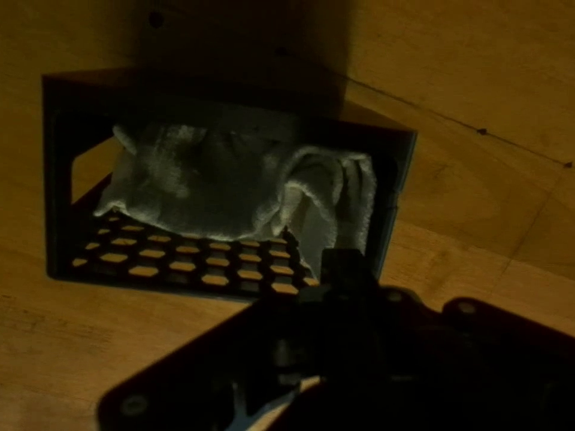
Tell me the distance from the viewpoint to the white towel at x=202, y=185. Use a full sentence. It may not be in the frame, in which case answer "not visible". The white towel at x=202, y=185 appears at a camera distance of 8.3 inches.
